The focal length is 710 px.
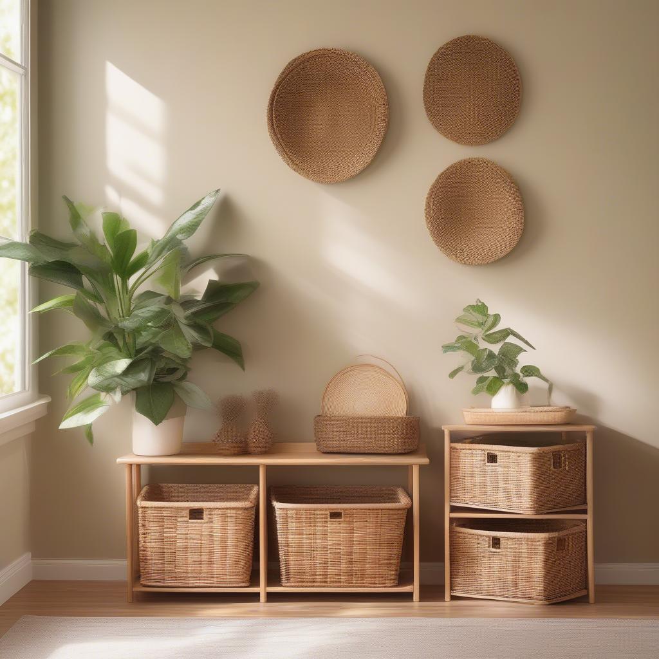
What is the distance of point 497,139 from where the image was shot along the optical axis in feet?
10.1

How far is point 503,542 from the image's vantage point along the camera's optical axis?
2.77 m

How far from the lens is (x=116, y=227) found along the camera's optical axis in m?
2.88

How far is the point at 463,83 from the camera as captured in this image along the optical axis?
3062 mm

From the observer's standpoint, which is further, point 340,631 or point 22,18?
point 22,18

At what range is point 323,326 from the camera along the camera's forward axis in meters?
3.14

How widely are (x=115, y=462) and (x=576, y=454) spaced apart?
1.97 metres

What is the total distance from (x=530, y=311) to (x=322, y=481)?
3.89 feet

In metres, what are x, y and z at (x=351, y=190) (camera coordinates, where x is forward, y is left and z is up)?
(3.12, -0.10, 0.61)

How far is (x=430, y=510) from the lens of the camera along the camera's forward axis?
3.13 metres

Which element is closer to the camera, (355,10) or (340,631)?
(340,631)

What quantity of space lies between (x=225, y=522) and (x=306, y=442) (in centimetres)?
53

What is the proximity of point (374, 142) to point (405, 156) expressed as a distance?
0.52 feet

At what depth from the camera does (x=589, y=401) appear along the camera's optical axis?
3086 millimetres

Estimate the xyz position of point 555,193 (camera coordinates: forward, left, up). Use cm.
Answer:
(308, -98, 59)

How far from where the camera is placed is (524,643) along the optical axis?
2428 mm

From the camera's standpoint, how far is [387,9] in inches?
122

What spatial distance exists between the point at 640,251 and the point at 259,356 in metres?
1.72

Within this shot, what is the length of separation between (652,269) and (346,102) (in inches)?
59.8

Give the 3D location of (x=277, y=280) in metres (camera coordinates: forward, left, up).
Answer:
(3.13, 0.23, 0.22)
